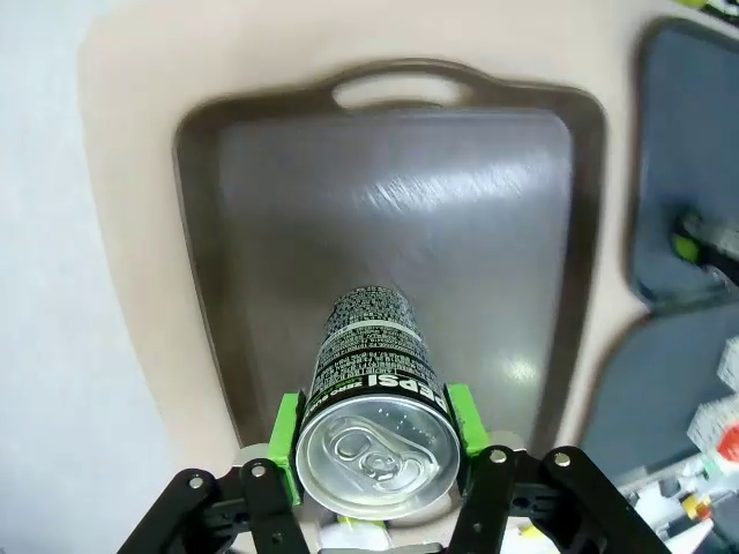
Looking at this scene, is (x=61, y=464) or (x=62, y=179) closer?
(x=62, y=179)

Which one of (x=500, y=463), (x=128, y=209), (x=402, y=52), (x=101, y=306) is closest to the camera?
(x=500, y=463)

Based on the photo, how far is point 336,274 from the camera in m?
0.291

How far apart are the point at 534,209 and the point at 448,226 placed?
0.216 feet

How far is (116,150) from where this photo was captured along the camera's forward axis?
245 mm

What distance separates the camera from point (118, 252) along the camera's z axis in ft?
0.899

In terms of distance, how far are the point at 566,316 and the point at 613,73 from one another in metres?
0.198

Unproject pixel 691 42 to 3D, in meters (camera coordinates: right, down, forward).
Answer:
(0.272, -0.203, 0.233)

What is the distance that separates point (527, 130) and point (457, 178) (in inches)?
2.39

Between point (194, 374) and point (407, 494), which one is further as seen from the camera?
point (194, 374)

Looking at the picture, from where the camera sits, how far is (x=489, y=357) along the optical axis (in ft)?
1.082

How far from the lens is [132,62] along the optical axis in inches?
8.73

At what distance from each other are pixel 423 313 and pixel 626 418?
285 mm

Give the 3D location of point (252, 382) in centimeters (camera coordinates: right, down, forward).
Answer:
(-9.4, 8.0, 32.1)

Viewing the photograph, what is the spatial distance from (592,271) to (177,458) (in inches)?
16.13

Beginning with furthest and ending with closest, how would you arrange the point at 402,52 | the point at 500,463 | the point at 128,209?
the point at 128,209 → the point at 402,52 → the point at 500,463

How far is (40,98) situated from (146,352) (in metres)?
0.223

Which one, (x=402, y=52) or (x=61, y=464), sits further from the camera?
(x=61, y=464)

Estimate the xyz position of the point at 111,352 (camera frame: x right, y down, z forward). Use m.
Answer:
(-0.220, 0.060, 0.308)

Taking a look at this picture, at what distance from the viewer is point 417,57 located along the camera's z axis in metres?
0.239

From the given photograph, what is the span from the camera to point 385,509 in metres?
0.117

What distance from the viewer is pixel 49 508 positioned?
1.337 ft

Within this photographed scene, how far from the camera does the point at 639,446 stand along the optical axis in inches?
16.16
